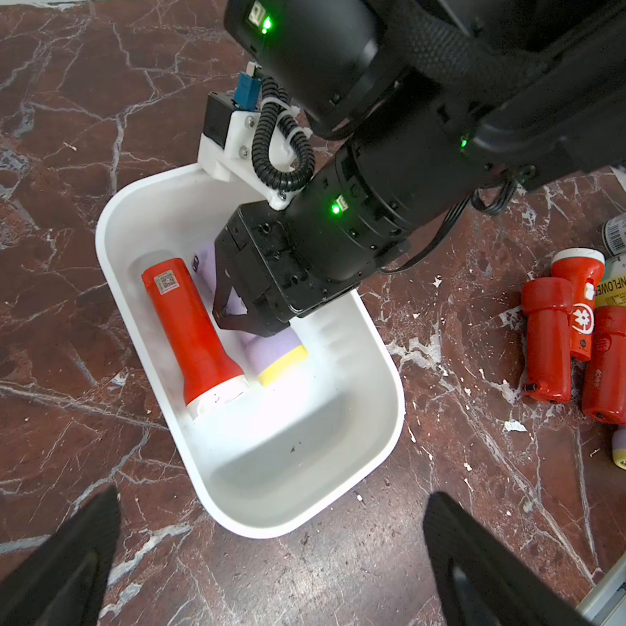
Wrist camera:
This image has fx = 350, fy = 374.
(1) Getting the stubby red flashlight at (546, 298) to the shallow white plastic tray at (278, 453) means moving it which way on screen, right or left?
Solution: left
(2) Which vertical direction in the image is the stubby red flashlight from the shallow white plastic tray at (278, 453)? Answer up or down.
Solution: up
